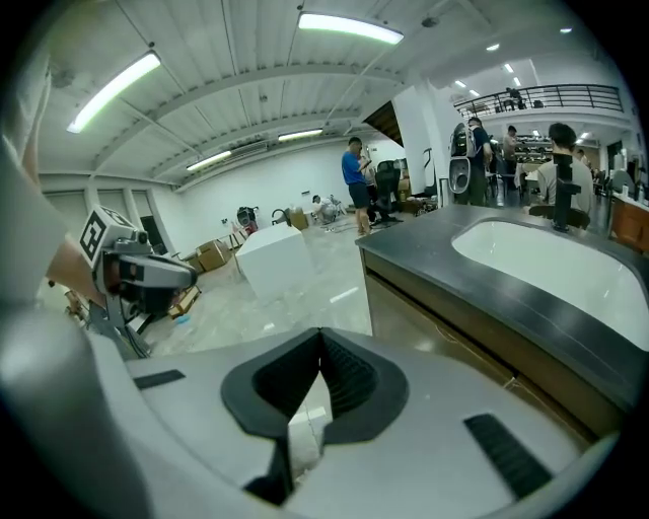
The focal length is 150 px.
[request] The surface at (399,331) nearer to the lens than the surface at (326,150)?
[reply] yes
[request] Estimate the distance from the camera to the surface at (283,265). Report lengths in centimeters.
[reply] 166 centimeters
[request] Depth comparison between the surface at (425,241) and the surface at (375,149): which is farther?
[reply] the surface at (375,149)
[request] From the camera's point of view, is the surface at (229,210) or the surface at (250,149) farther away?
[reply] the surface at (229,210)
